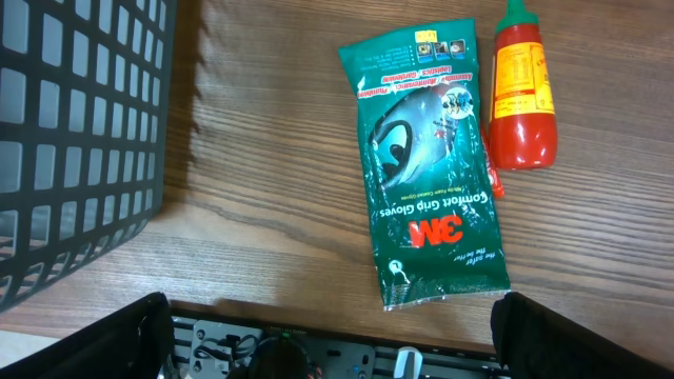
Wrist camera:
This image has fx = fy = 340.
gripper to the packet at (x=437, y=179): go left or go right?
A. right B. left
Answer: A. right
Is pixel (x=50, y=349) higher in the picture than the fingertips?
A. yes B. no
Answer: B. no
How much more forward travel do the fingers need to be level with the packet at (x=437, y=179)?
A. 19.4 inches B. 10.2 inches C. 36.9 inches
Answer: B. 10.2 inches
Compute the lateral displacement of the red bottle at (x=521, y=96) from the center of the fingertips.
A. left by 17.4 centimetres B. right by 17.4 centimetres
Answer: B. right by 17.4 centimetres
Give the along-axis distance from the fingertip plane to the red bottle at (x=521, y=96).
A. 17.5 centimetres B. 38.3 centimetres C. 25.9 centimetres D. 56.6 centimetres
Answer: C. 25.9 centimetres
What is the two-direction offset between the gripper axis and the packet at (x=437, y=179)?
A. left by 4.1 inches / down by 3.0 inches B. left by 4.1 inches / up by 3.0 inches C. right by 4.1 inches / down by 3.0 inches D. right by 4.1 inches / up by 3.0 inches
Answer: C. right by 4.1 inches / down by 3.0 inches
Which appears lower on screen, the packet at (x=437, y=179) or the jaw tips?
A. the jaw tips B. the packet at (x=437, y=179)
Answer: A. the jaw tips
